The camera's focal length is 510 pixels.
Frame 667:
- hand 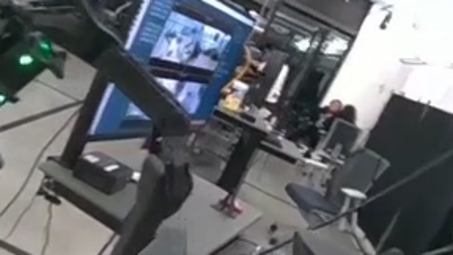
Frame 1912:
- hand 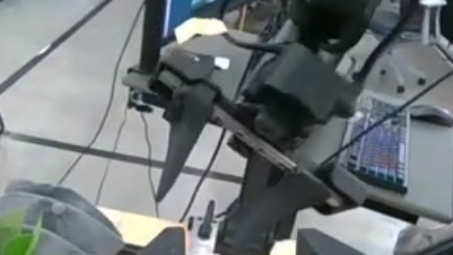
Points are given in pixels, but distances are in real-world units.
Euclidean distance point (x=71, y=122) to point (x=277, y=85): 9 feet
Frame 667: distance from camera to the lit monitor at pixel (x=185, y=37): 4 feet
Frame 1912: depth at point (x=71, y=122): 10 feet
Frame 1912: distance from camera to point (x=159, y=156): 9 feet
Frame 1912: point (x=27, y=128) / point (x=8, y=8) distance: 7 feet
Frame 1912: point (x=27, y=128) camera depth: 9 feet
